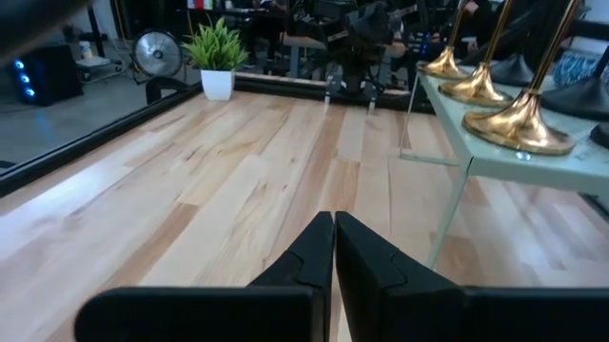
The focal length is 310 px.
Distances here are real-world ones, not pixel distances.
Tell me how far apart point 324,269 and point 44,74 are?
4.324 m

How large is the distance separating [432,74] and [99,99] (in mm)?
4103

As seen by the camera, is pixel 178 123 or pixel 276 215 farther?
pixel 178 123

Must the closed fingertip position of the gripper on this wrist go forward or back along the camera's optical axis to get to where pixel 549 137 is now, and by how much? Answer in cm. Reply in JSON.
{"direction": "forward", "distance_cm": 8.9}

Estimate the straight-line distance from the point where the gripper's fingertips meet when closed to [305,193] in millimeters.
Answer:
311

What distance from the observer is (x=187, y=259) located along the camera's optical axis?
1.000 ft

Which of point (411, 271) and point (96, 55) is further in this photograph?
point (96, 55)

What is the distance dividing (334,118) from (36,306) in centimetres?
57.1

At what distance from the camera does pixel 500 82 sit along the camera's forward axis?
15.01 inches

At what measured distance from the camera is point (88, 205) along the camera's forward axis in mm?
366

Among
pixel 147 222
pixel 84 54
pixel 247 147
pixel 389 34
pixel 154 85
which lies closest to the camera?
pixel 147 222

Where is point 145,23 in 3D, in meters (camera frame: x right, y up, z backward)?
(-2.653, 2.476, -5.005)

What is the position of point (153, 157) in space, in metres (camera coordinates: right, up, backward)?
(-0.240, 0.026, -0.480)

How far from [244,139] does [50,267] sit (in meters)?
0.337

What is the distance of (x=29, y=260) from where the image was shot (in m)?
0.290

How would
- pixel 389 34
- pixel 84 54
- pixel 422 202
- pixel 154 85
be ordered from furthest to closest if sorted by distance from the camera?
pixel 84 54, pixel 154 85, pixel 389 34, pixel 422 202

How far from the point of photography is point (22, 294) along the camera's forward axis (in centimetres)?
25.9

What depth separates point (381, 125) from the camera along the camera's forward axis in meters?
0.665

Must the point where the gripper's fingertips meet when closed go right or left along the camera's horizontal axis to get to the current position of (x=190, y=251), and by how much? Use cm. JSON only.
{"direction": "left", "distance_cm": 12.9}

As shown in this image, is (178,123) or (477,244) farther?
(178,123)

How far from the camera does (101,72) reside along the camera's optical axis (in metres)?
4.367

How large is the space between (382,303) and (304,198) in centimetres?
35.3

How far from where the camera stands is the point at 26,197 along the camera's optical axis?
371 mm

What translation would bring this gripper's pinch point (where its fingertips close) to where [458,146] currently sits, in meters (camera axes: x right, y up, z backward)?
(0.092, 0.037, -0.098)

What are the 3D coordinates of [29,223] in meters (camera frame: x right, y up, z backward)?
(-0.304, -0.055, -0.333)

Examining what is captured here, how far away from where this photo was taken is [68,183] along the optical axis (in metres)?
0.401

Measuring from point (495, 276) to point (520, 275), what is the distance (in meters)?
0.030
